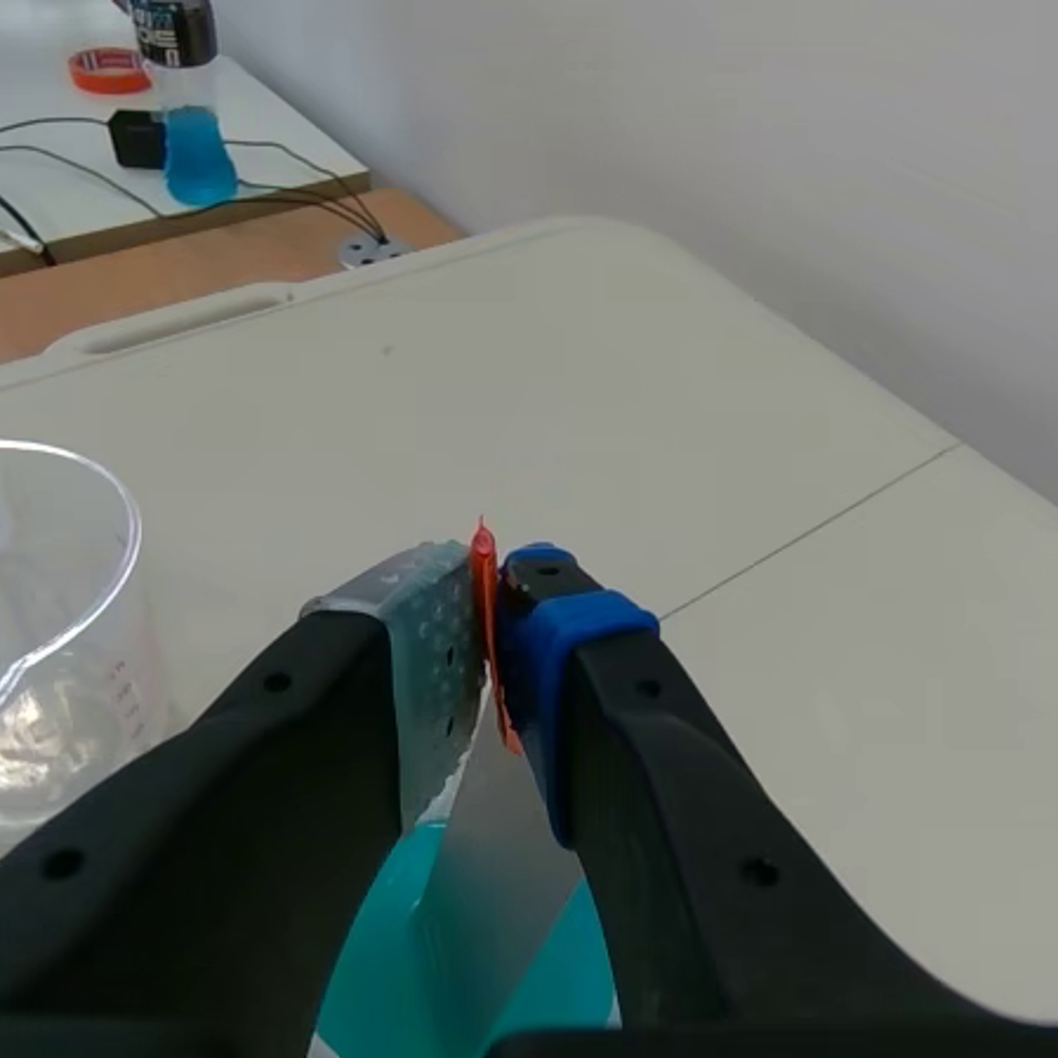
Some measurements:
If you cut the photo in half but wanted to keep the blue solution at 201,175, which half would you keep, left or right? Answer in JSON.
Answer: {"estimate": "left"}
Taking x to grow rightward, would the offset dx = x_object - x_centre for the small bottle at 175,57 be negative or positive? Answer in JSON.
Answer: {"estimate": "negative"}
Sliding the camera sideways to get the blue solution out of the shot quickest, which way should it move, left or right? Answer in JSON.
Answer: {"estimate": "right"}
